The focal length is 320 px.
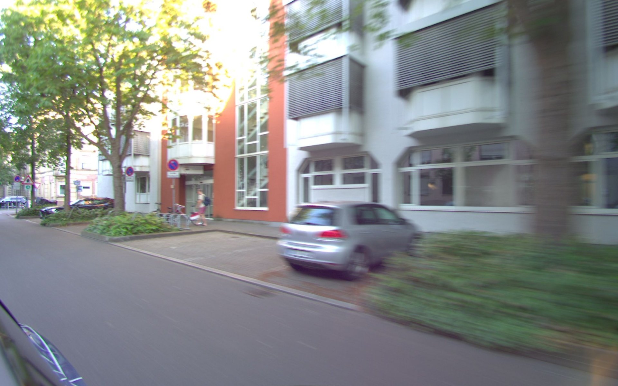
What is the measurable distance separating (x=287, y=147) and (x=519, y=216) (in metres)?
9.40

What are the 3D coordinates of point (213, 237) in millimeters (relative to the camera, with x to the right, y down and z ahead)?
(-3551, 1751, 12635)

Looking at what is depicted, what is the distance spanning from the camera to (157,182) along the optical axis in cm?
2355

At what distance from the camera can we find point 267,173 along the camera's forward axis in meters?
16.3

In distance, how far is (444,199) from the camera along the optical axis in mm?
15828

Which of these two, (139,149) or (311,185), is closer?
(311,185)

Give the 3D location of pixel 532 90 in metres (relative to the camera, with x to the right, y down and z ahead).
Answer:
(2.89, -1.25, 4.06)

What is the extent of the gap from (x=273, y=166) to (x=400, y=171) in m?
6.50

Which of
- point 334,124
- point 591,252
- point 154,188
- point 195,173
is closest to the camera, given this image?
point 591,252

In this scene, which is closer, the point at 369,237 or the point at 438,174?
the point at 369,237

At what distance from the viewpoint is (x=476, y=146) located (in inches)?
434

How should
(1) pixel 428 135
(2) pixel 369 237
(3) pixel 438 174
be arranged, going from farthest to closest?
(3) pixel 438 174 → (1) pixel 428 135 → (2) pixel 369 237

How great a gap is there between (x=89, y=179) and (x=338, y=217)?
4932 cm

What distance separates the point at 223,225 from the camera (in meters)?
17.4

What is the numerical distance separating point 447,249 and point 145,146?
22.6m

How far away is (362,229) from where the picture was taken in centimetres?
610

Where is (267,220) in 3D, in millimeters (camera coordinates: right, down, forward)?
(-1827, 1383, 15915)

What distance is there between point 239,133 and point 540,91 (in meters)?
15.7

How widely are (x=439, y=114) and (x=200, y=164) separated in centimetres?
1375

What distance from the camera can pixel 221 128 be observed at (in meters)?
18.7

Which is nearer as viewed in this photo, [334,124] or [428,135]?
[428,135]

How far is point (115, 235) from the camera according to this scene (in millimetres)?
11601

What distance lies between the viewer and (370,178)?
12214 millimetres
